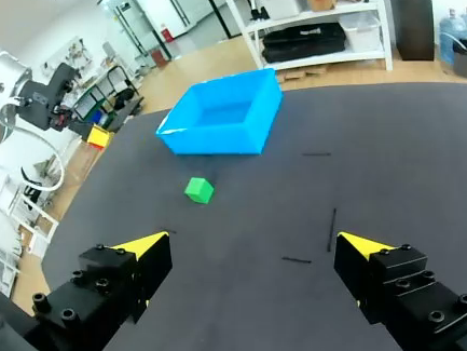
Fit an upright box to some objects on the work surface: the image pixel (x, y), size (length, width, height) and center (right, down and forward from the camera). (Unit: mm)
green cube: [198, 190], [35, 33, 27], [-55, 29, 377] mm

